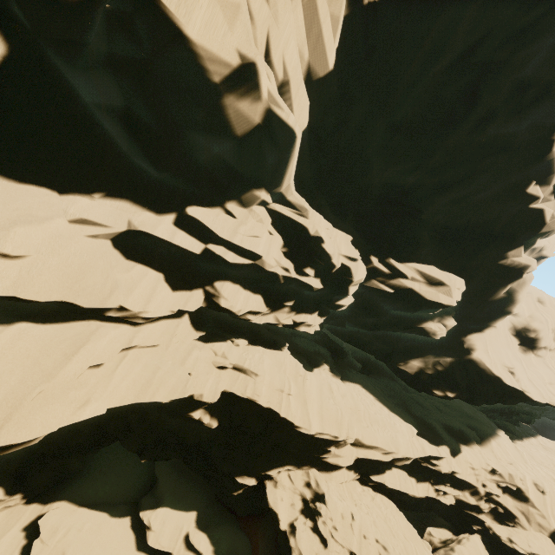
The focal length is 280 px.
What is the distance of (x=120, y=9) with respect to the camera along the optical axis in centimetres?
540

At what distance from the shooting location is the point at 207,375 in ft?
41.6

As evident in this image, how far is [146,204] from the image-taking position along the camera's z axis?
9422mm

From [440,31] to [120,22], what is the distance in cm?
1647

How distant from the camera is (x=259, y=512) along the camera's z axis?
16.2 m

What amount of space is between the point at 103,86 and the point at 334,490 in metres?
19.7

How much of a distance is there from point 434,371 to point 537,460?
14902mm

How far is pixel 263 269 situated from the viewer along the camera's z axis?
1280 centimetres

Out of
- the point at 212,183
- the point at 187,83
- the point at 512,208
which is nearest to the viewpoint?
the point at 187,83

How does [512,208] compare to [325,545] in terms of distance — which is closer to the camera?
[325,545]

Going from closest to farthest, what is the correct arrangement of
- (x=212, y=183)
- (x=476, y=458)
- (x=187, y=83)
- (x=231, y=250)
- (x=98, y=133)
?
1. (x=187, y=83)
2. (x=98, y=133)
3. (x=212, y=183)
4. (x=231, y=250)
5. (x=476, y=458)

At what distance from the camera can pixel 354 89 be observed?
14883 millimetres

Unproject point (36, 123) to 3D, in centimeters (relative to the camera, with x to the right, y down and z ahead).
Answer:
(-614, -393, 708)

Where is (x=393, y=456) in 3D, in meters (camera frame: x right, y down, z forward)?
(7.07, 10.94, 16.95)

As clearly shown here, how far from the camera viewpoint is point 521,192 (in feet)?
57.9

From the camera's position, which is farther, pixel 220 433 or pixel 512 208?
pixel 512 208

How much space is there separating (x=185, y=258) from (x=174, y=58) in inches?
270

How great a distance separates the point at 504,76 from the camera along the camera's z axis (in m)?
15.0

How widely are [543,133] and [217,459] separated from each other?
86.7 feet

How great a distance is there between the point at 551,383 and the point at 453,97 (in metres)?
22.5

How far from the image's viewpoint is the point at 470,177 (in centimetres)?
1759

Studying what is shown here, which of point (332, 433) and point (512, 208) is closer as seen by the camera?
point (332, 433)

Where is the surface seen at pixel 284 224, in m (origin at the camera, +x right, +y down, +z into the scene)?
(0.37, -2.70, 14.05)
